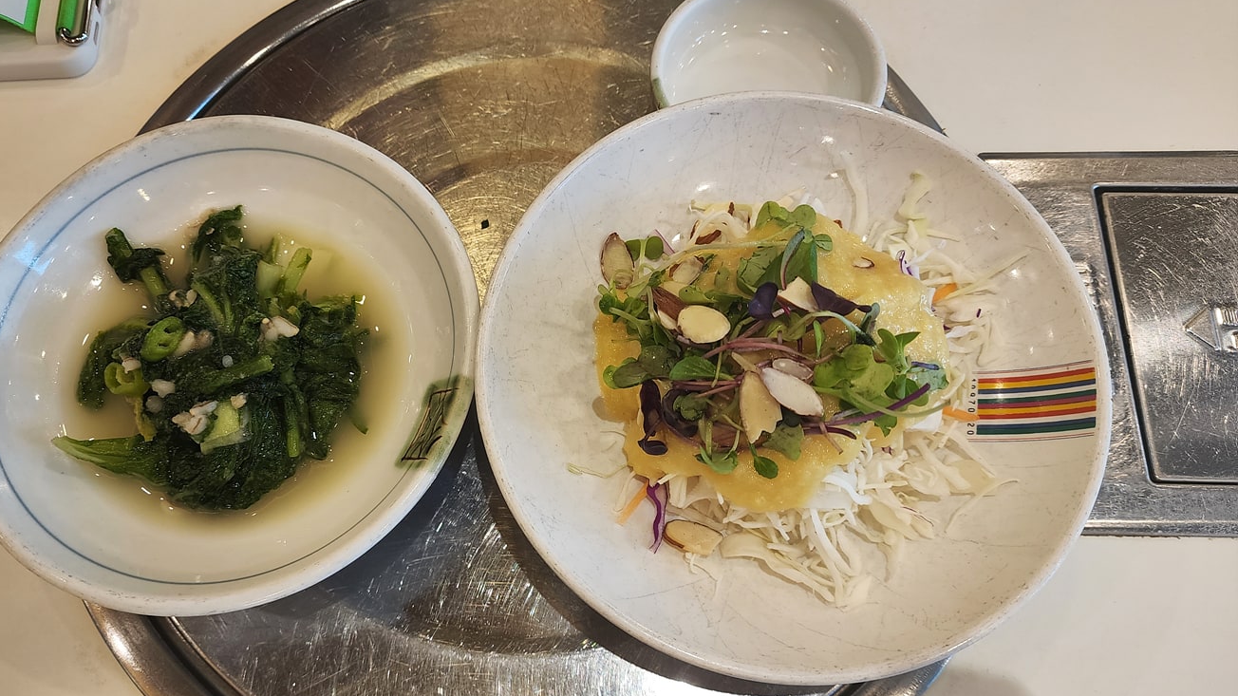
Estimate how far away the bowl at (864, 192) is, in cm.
32.0
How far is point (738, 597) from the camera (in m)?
0.29
